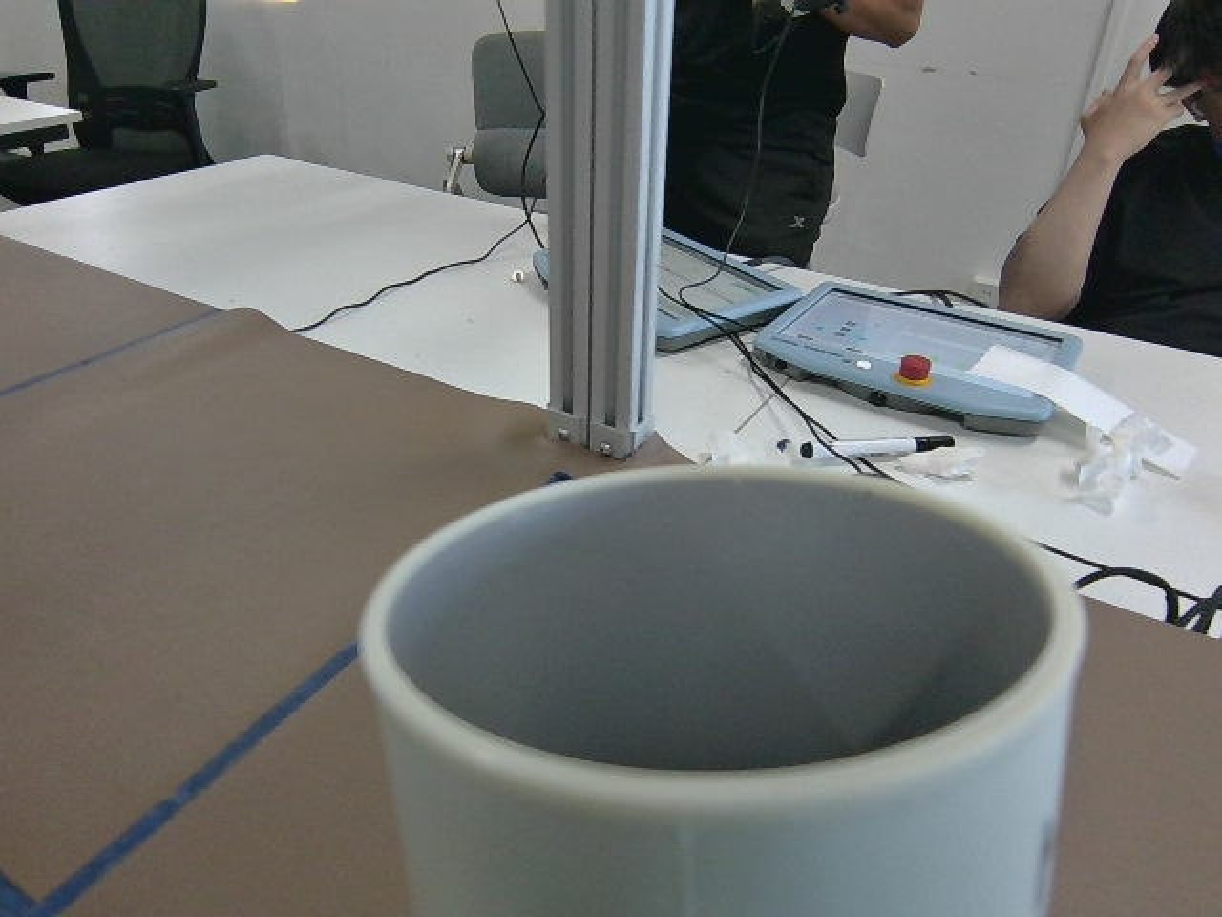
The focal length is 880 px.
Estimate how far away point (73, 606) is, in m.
0.449
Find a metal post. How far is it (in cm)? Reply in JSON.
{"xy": [608, 211], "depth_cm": 49.1}
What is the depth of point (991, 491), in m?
0.748
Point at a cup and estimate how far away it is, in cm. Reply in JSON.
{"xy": [726, 690], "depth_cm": 12.4}
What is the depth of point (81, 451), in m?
0.575
